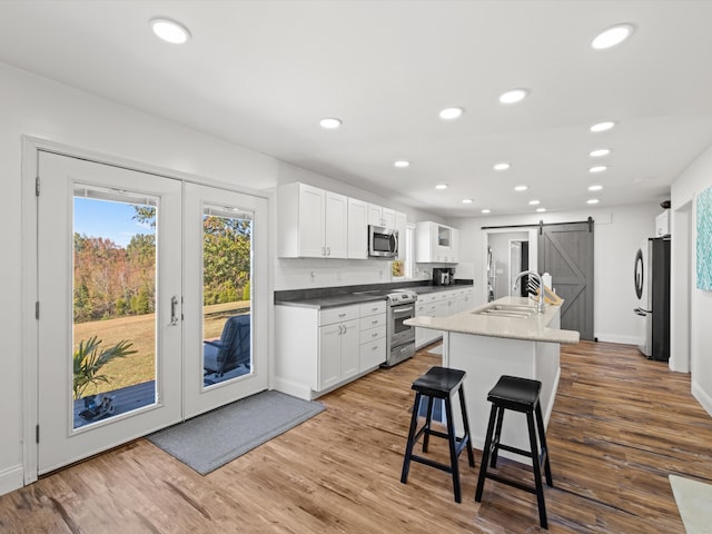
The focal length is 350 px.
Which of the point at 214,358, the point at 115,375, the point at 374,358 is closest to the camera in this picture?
the point at 115,375

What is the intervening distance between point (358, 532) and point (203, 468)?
111cm

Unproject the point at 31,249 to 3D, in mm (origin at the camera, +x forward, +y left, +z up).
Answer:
(2109, 1948, 104)

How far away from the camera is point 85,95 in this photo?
234 centimetres

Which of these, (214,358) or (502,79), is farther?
(214,358)

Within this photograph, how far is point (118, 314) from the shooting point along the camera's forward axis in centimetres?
253

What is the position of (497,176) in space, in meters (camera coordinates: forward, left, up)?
(4.30, -1.74, 1.11)

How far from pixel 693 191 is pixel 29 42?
553cm

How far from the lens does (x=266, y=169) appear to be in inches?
143

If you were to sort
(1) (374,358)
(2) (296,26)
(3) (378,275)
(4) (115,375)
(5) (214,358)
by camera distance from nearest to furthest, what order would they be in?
1. (2) (296,26)
2. (4) (115,375)
3. (5) (214,358)
4. (1) (374,358)
5. (3) (378,275)

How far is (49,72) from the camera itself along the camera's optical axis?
2107mm

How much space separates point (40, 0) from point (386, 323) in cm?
387

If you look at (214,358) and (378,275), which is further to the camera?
(378,275)

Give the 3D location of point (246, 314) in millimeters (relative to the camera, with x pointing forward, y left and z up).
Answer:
(3434, 1071, -462)

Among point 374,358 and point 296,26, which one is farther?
point 374,358

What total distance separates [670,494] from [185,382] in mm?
3393

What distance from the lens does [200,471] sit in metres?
2.22

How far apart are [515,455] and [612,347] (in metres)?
4.63

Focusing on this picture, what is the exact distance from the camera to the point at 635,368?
459 centimetres

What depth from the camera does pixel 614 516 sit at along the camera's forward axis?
6.12ft

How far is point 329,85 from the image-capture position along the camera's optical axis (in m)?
2.20

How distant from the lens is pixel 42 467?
7.09 feet

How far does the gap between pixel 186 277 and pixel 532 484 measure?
287 centimetres
